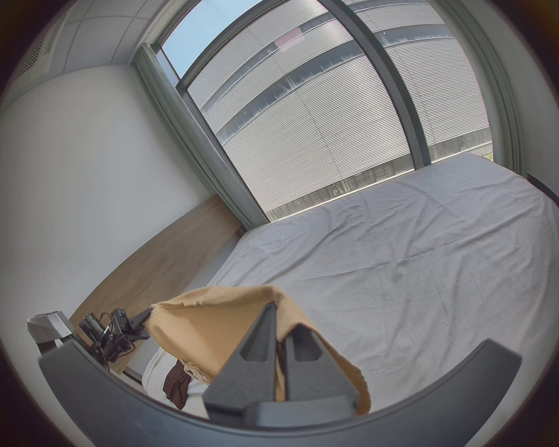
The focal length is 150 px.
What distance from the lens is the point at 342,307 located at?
1.267 ft

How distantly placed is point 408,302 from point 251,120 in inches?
55.05

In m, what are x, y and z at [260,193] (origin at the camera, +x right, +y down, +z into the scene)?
(-0.176, -0.283, 1.363)

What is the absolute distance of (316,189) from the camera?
1.181 metres

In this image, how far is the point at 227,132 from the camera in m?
1.168

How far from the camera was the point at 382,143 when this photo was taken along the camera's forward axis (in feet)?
2.817

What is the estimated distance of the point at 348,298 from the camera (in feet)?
1.303

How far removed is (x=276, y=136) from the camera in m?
1.074

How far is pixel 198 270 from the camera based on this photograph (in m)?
0.991

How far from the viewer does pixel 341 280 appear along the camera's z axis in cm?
46.8

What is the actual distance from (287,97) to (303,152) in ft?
1.426

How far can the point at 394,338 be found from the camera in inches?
9.13

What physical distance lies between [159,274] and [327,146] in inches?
56.22

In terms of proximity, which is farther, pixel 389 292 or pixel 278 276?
pixel 278 276

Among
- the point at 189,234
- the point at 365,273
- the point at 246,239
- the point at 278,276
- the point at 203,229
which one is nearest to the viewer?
the point at 365,273

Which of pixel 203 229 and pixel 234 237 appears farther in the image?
pixel 234 237

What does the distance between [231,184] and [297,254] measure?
86.5 cm

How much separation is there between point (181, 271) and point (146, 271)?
0.238 m

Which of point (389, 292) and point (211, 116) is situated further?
point (211, 116)

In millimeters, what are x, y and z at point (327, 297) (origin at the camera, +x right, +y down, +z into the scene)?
(156, 236, 441)

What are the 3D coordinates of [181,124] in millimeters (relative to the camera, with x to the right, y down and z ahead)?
(-856, -863, 1024)

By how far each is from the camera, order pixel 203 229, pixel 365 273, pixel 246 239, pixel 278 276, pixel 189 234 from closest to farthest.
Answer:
pixel 365 273, pixel 278 276, pixel 189 234, pixel 203 229, pixel 246 239

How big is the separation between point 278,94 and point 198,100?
0.815m
